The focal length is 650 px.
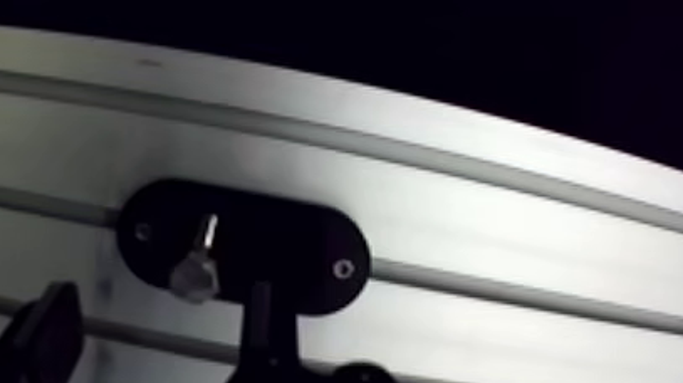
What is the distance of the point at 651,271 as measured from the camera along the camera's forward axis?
285 mm

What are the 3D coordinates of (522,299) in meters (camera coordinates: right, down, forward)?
(0.084, 0.049, 0.286)

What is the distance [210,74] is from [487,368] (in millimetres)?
178

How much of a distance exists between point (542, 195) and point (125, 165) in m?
0.181

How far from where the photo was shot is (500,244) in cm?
27.5

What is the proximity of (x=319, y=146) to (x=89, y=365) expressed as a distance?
0.460ft

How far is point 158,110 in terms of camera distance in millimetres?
258

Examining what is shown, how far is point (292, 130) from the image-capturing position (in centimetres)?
26.5

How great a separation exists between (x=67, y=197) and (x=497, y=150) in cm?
18.3

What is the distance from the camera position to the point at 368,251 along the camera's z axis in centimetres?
25.9

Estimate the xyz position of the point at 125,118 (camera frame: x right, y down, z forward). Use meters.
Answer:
(-0.088, -0.031, 0.252)

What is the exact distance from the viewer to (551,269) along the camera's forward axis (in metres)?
0.280

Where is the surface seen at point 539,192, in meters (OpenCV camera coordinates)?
(0.089, -0.001, 0.280)

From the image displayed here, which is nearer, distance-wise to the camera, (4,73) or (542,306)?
(4,73)

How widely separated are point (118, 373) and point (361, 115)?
0.509 ft

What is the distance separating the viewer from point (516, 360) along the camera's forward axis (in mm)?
284

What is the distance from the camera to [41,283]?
256 millimetres

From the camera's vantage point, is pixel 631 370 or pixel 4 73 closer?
pixel 4 73

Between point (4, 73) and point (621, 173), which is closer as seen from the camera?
point (4, 73)

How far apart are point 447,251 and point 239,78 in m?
0.113

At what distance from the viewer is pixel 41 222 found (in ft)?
0.834
